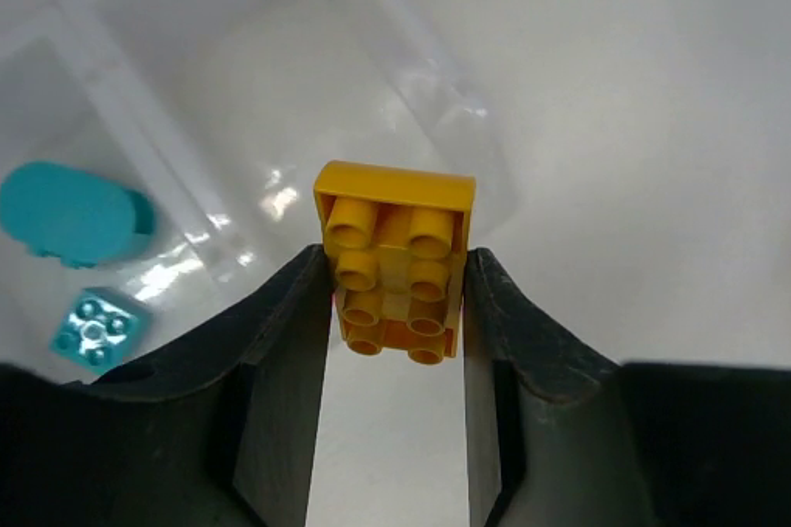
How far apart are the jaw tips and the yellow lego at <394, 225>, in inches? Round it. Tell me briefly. Roughly 1 inch.
